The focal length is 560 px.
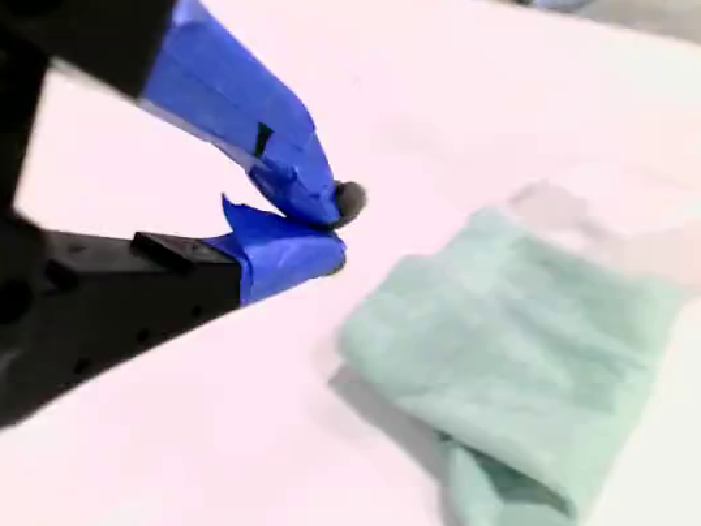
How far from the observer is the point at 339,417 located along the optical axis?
18.7 centimetres

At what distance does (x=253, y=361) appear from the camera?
0.213 m

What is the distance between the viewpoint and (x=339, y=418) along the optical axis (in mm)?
187

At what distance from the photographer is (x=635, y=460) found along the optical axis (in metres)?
0.164

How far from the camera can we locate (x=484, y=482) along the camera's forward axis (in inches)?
5.81

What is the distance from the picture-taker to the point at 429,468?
16.8 cm

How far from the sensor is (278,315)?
0.745 feet

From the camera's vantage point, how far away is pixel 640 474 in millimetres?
161

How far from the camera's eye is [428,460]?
0.170 meters

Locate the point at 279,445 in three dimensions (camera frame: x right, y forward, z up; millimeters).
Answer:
(-22, 185, -64)
